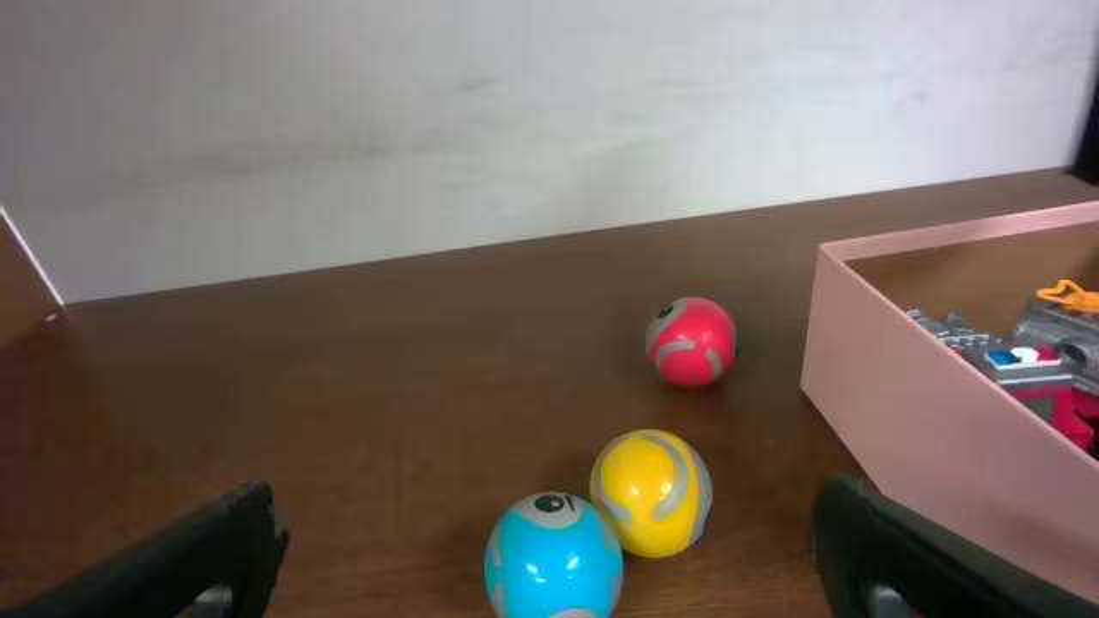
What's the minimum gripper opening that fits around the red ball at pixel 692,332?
The red ball at pixel 692,332 has a width of 56 mm.
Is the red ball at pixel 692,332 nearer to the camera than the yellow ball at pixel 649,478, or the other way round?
When the yellow ball at pixel 649,478 and the red ball at pixel 692,332 are compared by distance to the camera, the closer is the yellow ball.
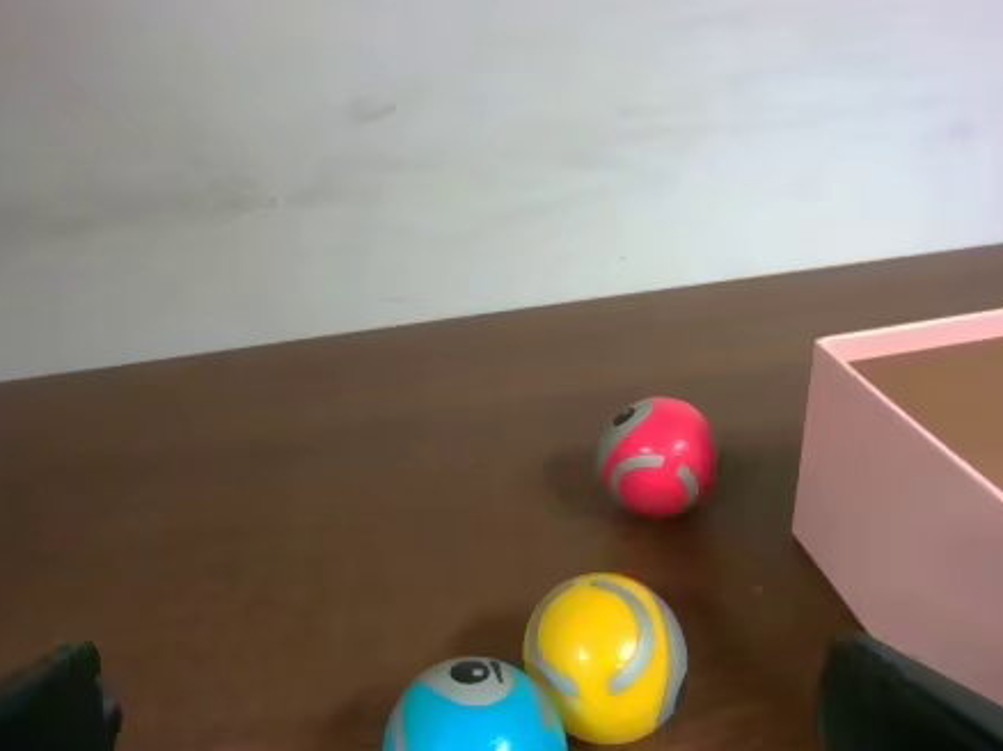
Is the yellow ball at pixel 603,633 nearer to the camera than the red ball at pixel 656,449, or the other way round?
When the red ball at pixel 656,449 and the yellow ball at pixel 603,633 are compared by distance to the camera, the closer is the yellow ball.
